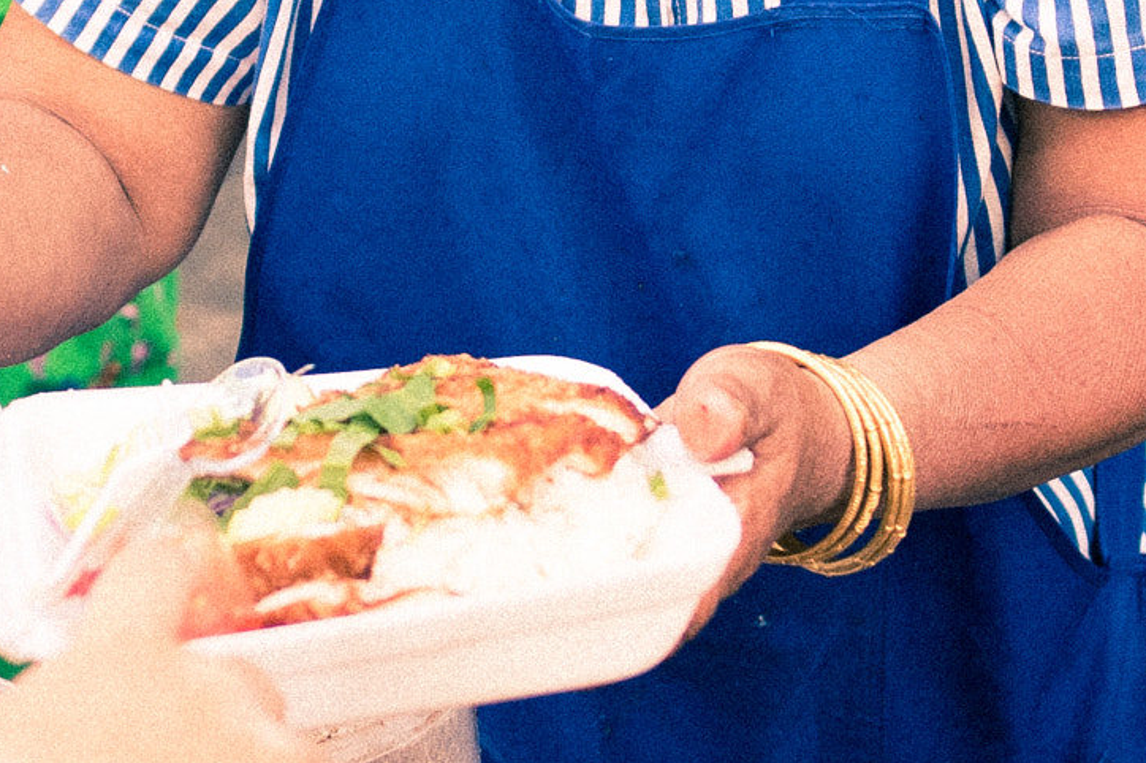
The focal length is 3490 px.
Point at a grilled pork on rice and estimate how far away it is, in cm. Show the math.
Position in the image: (418, 486)
Endpoints: (211, 512), (646, 434)
Size in pixels = sqrt((646 - 211)^2 + (512 - 434)^2) = 442 px
True size: about 11.0 cm
Distance = focal length * true size / size in pixels = 3490 * 11.0 / 442 = 86.9 cm
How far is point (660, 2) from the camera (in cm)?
103.4
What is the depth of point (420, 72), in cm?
105.9
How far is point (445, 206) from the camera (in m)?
1.063
